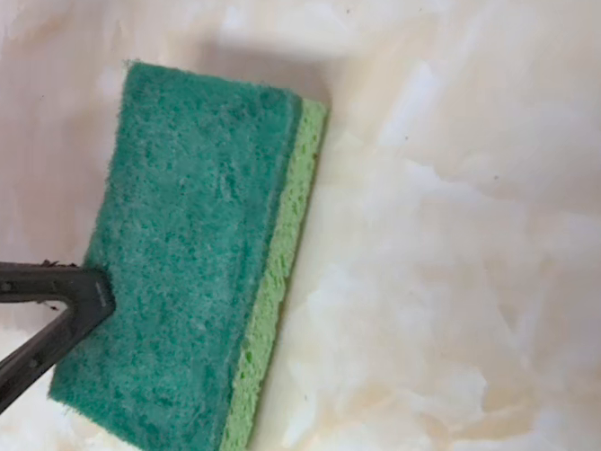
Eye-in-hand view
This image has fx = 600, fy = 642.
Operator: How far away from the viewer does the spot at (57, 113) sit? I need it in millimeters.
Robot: 295
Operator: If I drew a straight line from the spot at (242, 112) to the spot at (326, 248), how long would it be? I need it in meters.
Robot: 0.047
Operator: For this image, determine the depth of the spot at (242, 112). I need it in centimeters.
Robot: 18.3
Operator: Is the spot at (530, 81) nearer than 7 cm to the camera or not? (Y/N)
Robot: N
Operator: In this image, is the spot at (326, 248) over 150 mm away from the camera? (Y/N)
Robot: Y
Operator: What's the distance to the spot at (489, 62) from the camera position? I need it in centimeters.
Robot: 16.2
